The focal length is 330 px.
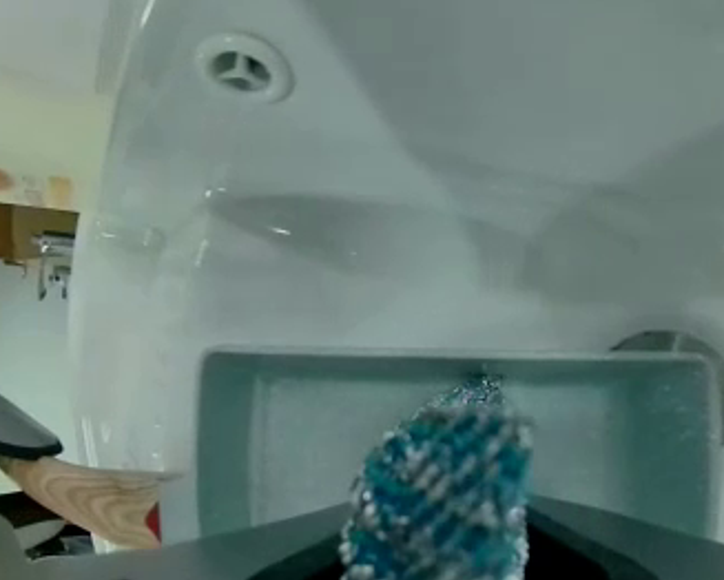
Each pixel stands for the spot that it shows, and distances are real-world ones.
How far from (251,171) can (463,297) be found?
109 mm

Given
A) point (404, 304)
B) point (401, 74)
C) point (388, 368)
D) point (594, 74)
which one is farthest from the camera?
point (404, 304)

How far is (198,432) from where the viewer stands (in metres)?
0.137

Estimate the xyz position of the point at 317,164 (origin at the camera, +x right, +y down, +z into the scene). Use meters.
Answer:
(-0.018, -0.049, 0.133)

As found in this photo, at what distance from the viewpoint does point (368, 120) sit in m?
0.101

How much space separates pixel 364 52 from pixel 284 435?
15.4 cm

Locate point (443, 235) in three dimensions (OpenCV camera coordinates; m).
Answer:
(0.035, -0.025, 0.145)

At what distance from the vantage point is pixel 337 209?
0.524ft

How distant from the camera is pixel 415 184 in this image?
0.422ft

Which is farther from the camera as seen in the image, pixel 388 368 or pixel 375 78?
pixel 388 368

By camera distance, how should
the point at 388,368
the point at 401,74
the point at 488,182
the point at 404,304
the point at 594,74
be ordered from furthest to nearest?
the point at 404,304 > the point at 388,368 > the point at 488,182 > the point at 401,74 > the point at 594,74

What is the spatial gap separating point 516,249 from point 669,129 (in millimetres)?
75

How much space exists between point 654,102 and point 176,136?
0.158 metres

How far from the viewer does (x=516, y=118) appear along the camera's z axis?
0.265 feet

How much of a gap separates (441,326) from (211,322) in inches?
4.58

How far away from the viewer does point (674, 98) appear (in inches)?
2.00

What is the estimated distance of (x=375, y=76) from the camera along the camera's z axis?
3.24 inches

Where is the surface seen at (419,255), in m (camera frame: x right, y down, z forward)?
(0.026, -0.016, 0.156)

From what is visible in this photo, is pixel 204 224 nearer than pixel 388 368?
No

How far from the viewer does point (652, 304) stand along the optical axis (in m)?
0.091

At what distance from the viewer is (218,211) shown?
0.178m

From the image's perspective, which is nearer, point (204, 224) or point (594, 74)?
point (594, 74)

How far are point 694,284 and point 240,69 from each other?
15.9 centimetres
